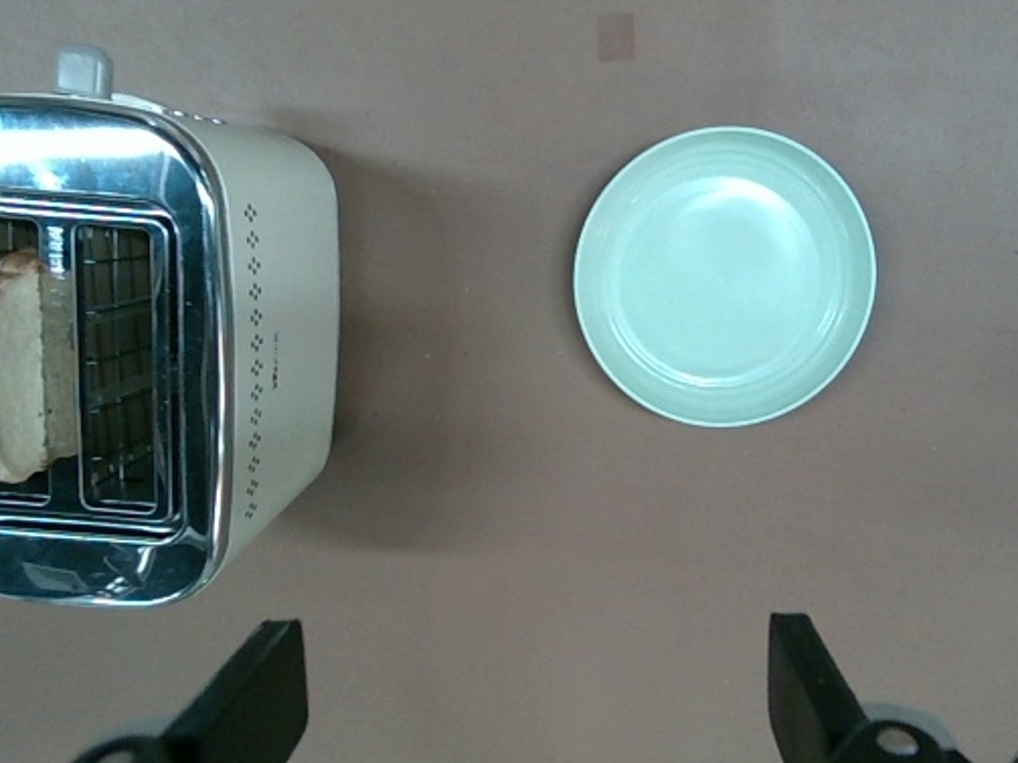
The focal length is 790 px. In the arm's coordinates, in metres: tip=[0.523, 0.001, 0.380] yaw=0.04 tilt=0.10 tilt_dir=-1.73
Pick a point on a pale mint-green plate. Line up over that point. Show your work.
Pale mint-green plate: pixel (727, 264)
Spot straight below the gripper: (587, 327)
Error right in the picture: about 0.095 m
Error up in the picture: about 0.039 m
Picture right, in the arm's axes = (cos(yaw), sin(yaw)) = (cos(0.04), sin(0.04)) = (0.999, 0.040)
Picture up, in the arm's axes = (-sin(yaw), cos(yaw)) = (-0.040, 0.999)
Move = error right * picture right + error up * picture up = 0.095 * (0.999, 0.040) + 0.039 * (-0.040, 0.999) = (0.093, 0.043) m
Target = tip + move = (0.523, 0.001) + (0.093, 0.043) = (0.616, 0.044) m
Length of the move = sqrt(0.093^2 + 0.043^2) = 0.102 m
Lined up already (within 0.02 m)? 0.102 >= 0.02, so no
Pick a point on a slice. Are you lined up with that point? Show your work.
Slice: pixel (7, 369)
Spot straight below the gripper: (587, 327)
Error right in the picture: about -0.248 m
Error up in the picture: about 0.020 m, ignoring height (the point only appears below the landing spot because of the viewpoint)
Picture right, in the arm's axes = (cos(yaw), sin(yaw)) = (cos(0.04), sin(0.04)) = (0.999, 0.040)
Picture up, in the arm's axes = (-sin(yaw), cos(yaw)) = (-0.040, 0.999)
Move = error right * picture right + error up * picture up = -0.248 * (0.999, 0.040) + 0.020 * (-0.040, 0.999) = (-0.249, 0.010) m
Target = tip + move = (0.523, 0.001) + (-0.249, 0.010) = (0.274, 0.011) m
Length of the move = sqrt((-0.249)^2 + 0.010^2) = 0.249 m
Lined up (within 0.02 m)? 0.249 >= 0.02, so no
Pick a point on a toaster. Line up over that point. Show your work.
Toaster: pixel (183, 229)
Spot straight below the gripper: (587, 327)
Error right in the picture: about -0.180 m
Error up in the picture: about 0.077 m
Picture right, in the arm's axes = (cos(yaw), sin(yaw)) = (cos(0.04), sin(0.04)) = (0.999, 0.040)
Picture up, in the arm's axes = (-sin(yaw), cos(yaw)) = (-0.040, 0.999)
Move = error right * picture right + error up * picture up = -0.180 * (0.999, 0.040) + 0.077 * (-0.040, 0.999) = (-0.183, 0.070) m
Target = tip + move = (0.523, 0.001) + (-0.183, 0.070) = (0.340, 0.071) m
Length of the move = sqrt((-0.183)^2 + 0.070^2) = 0.196 m
Lined up already (within 0.02 m)? 0.196 >= 0.02, so no
